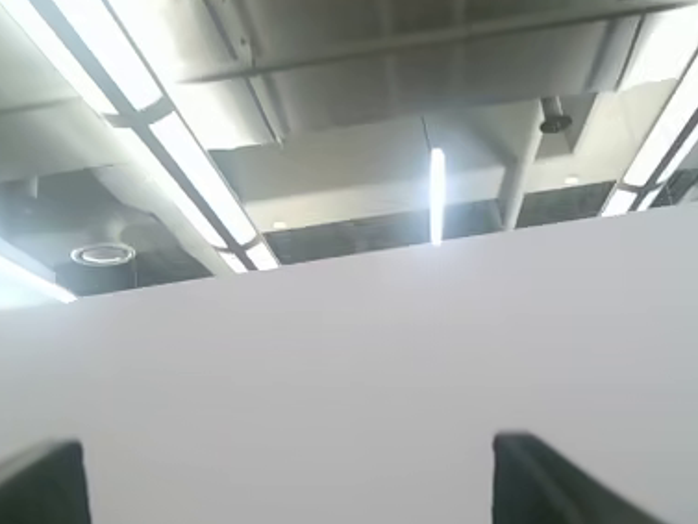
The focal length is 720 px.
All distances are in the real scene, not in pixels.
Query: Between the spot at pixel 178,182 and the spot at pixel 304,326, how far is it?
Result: The spot at pixel 178,182 lies at a distance from the spot at pixel 304,326 of about 0.95 m.
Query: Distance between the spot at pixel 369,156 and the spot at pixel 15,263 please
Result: The segment joining the spot at pixel 369,156 and the spot at pixel 15,263 has a length of 1.34 m.
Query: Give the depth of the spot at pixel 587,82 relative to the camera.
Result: The distance between the lens and the spot at pixel 587,82 is 2.05 m.
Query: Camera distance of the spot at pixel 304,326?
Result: The z-distance from the camera to the spot at pixel 304,326 is 0.74 m.
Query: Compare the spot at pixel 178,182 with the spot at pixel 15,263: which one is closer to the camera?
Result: Between the spot at pixel 15,263 and the spot at pixel 178,182, the nearer to the camera turns out to be the spot at pixel 178,182.
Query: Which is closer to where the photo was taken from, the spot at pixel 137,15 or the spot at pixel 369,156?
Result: Weighing the spot at pixel 137,15 against the spot at pixel 369,156 for camera distance, the nearer is the spot at pixel 137,15.
